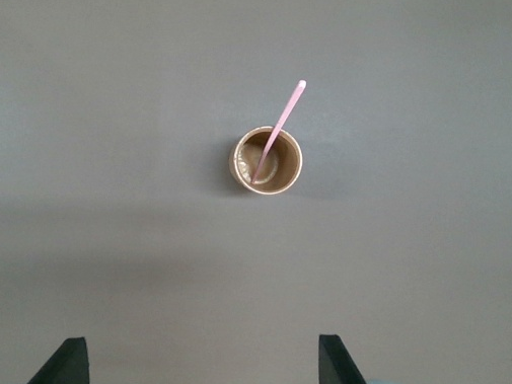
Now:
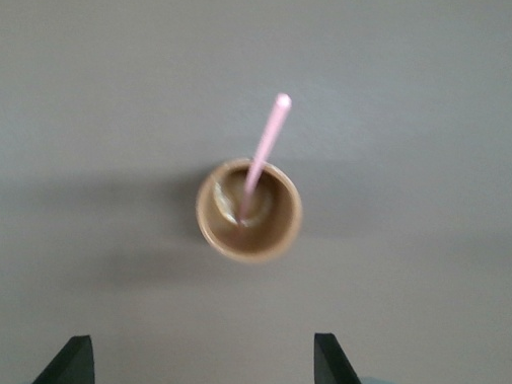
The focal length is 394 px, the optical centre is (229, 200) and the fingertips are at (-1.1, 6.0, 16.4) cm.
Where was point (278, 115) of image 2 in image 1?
[298, 92]
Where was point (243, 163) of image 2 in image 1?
[266, 129]
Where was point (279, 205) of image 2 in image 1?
[285, 165]
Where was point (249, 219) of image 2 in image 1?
[260, 179]
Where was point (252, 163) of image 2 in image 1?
[274, 128]
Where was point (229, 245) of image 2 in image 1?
[250, 186]
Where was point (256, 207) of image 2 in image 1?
[265, 170]
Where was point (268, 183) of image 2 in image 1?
[278, 149]
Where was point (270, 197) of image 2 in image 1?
[277, 162]
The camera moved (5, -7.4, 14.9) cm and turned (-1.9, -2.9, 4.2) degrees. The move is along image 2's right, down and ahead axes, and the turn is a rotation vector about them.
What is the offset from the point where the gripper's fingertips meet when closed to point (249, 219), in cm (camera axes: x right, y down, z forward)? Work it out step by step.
In image 1: (260, 179)
Lens distortion: small
Without the rotation = (260, 179) rotated by (1.9, 2.9, -4.2) degrees = (278, 163)
Shift in y = 163 - 219 = -56 px
Pixels from centre = 163 - 200 = -37 px
Depth = (focal length · move down - pixels from centre · move ahead) / shift = (394 · (-7.4) - (-37) · 14.9) / (-56) = (-2915.6 - (-551.3)) / (-56) = -2364.3 / (-56) = 42.2 cm
Right of the camera = (x - centre x) · depth / focal length = (249 - 229) · 42.2 / 394 = 2.1 cm
Down from the camera = (y - centre y) · depth / focal length = (219 - 200) · 42.2 / 394 = 2.0 cm
From the fingertips = (right, down, depth) - fingertips = (2.1, 2.0, 42.2) - (-1.1, 6.0, 16.4) = (3.2, -4.0, 25.8) cm
Between the fingers? no
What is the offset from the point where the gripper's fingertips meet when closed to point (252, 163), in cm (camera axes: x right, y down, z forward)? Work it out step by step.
In image 1: (274, 128)
Lens distortion: small
Without the rotation = (274, 128) rotated by (1.9, 2.9, -4.2) degrees = (289, 110)
Shift in y = 110 - 163 = -53 px
Pixels from centre = 110 - 200 = -90 px
Depth = (focal length · move down - pixels from centre · move ahead) / shift = (394 · (-7.4) - (-90) · 14.9) / (-53) = (-2915.6 - (-1341)) / (-53) = -1574.6 / (-53) = 29.7 cm
Right of the camera = (x - centre x) · depth / focal length = (252 - 229) · 29.7 / 394 = 1.7 cm
Down from the camera = (y - centre y) · depth / focal length = (163 - 200) · 29.7 / 394 = -2.8 cm
From the fingertips = (right, down, depth) - fingertips = (1.7, -2.8, 29.7) - (-1.1, 6.0, 16.4) = (2.8, -8.8, 13.3) cm
Between the fingers? no
